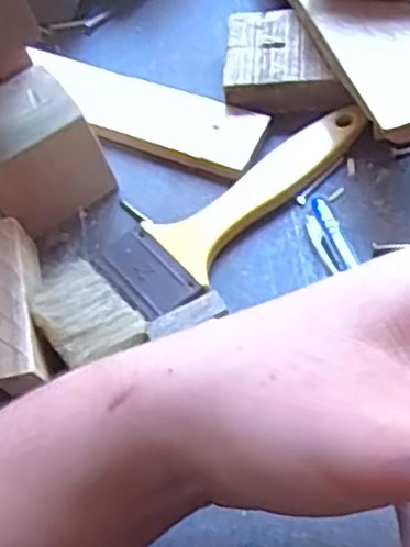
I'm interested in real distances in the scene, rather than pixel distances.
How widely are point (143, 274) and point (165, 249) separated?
0.049ft

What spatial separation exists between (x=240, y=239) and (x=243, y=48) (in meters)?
0.091

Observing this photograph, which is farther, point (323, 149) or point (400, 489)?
point (323, 149)

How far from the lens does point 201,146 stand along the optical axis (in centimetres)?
33.8

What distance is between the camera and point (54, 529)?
192mm

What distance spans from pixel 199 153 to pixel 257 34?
0.064 m

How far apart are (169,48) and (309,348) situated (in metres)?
0.258

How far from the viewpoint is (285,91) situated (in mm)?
340

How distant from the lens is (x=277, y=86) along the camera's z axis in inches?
13.35

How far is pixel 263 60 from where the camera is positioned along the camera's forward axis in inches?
13.44

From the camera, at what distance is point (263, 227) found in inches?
12.72

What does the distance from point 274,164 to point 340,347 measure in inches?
6.96

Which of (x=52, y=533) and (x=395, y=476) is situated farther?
(x=52, y=533)

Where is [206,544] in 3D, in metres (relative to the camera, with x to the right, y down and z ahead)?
(0.000, 0.099, 0.259)

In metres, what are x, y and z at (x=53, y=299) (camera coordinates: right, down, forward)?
(-0.060, 0.011, 0.299)

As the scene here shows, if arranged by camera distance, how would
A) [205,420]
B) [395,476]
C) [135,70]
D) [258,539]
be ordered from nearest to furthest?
[395,476], [205,420], [258,539], [135,70]

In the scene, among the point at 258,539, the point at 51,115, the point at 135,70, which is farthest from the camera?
the point at 135,70

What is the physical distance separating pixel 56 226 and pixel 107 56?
10.4cm

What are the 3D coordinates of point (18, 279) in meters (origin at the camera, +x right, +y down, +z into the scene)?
(-0.074, 0.003, 0.299)

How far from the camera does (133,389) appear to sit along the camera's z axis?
7.29 inches

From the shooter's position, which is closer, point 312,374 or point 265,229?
point 312,374

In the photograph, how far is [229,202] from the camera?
32.0cm

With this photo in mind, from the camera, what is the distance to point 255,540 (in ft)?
0.839
